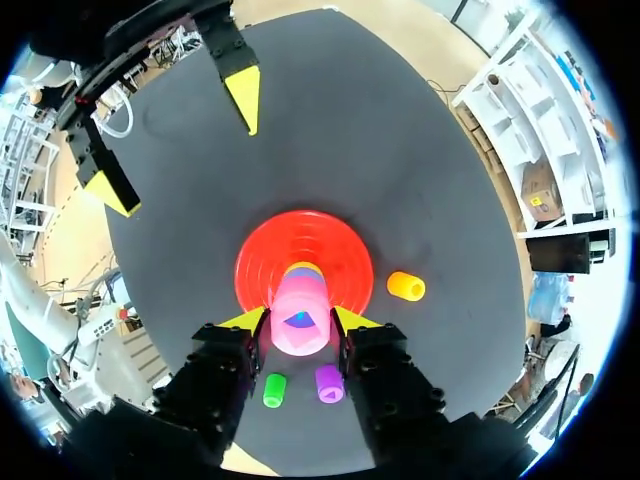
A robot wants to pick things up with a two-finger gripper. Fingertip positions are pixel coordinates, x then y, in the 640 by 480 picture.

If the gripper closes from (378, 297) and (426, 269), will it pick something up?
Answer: Yes

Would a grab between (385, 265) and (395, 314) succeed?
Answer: No

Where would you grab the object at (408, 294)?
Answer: [[394, 303], [411, 266]]

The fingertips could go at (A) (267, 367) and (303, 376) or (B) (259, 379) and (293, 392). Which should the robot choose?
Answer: B

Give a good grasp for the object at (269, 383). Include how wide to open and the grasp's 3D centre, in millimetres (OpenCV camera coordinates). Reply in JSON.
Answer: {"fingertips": [[258, 383], [292, 392]], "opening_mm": 47, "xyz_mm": [-43, 208, 226]}

